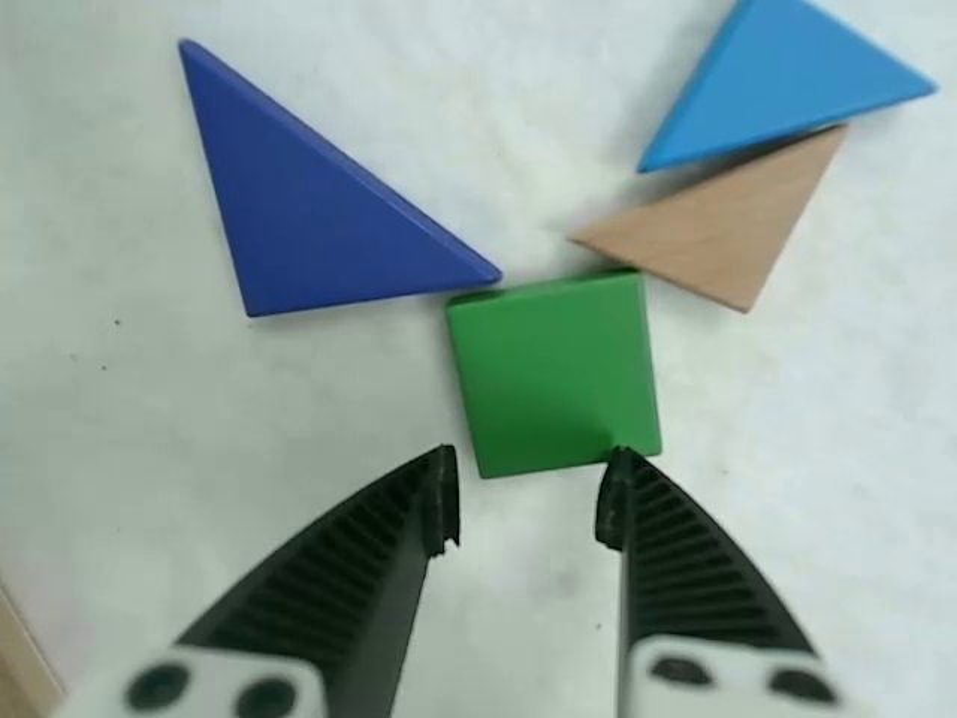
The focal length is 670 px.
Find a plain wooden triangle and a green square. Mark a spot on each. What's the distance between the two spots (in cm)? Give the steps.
Plain wooden triangle: pixel (725, 217), depth ≈ 11.2 cm
Green square: pixel (554, 376), depth ≈ 12.2 cm
Offset in the image plane ≈ 3.8 cm
Depth offset = 12.2 − 11.2 = 1.0 cm
Distance = √(offset in the image plane² + depth offset²) = √(3.8² + 1.0²) = 3.9 cm
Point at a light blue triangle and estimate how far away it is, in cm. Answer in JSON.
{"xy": [785, 77], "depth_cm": 10.3}
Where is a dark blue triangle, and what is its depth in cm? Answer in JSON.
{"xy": [307, 202], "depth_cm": 11.6}
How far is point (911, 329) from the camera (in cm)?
12.3
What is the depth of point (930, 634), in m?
0.143
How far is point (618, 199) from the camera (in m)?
0.120
